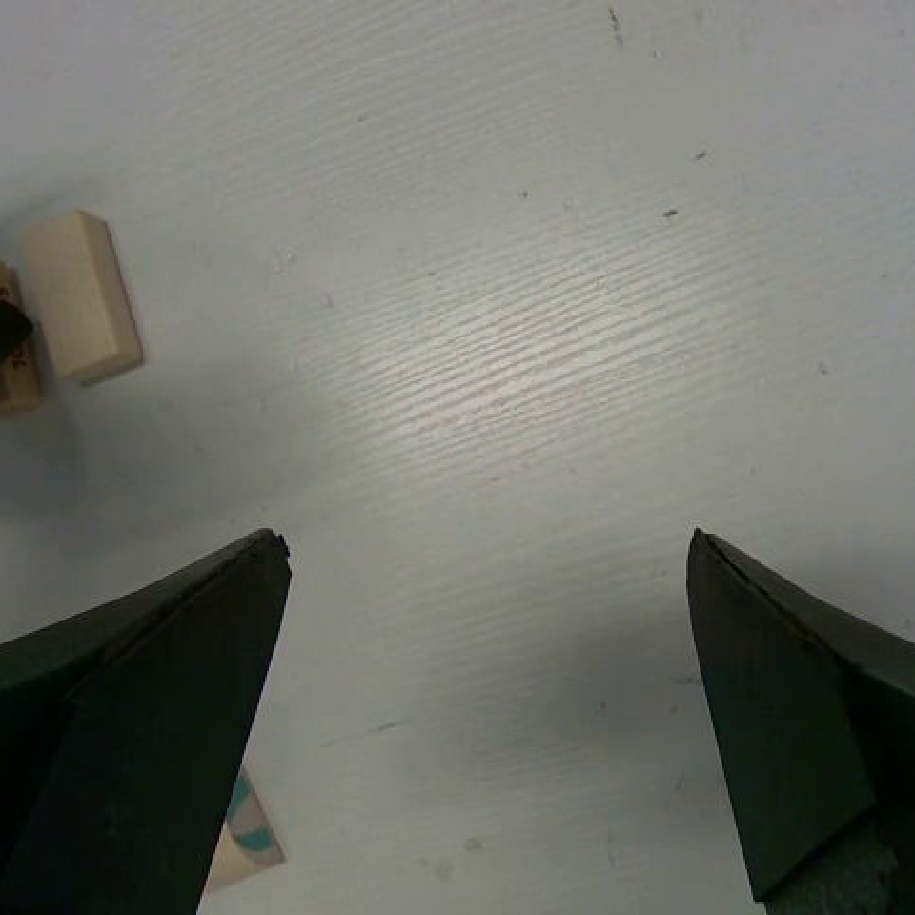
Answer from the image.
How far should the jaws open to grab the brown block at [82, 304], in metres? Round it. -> 0.03 m
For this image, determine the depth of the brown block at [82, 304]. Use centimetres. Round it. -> 28 cm
